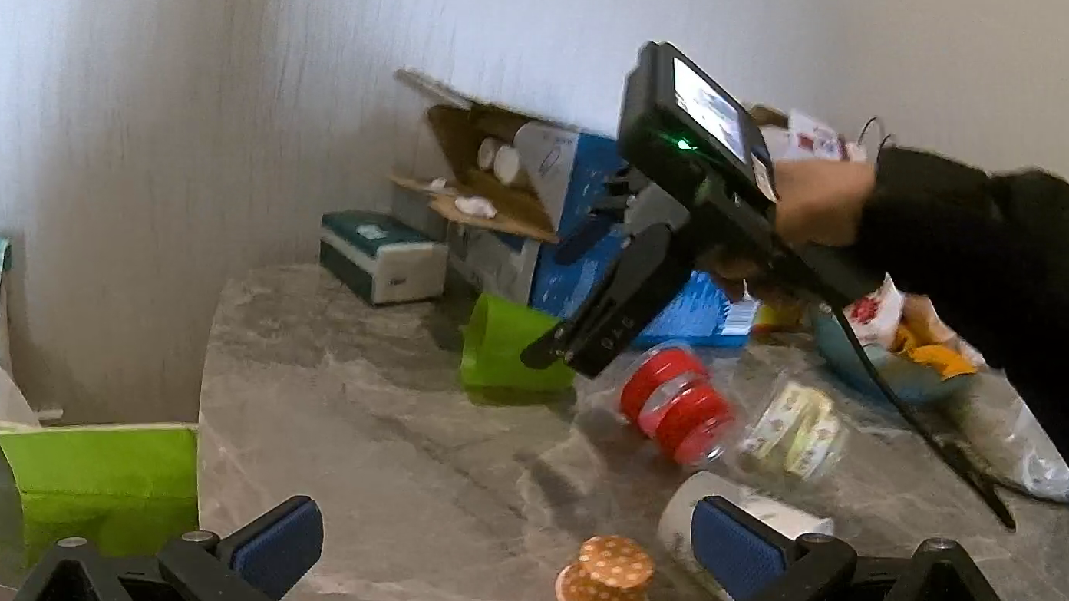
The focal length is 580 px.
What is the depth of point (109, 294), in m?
0.56
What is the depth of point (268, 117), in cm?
55.9
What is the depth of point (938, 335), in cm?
54.8
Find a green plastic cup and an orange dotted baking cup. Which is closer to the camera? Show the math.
Green plastic cup: pixel (499, 329), depth ≈ 41.5 cm
Orange dotted baking cup: pixel (602, 589), depth ≈ 25.4 cm
Depths: 25.4 < 41.5
Closer to the camera: orange dotted baking cup
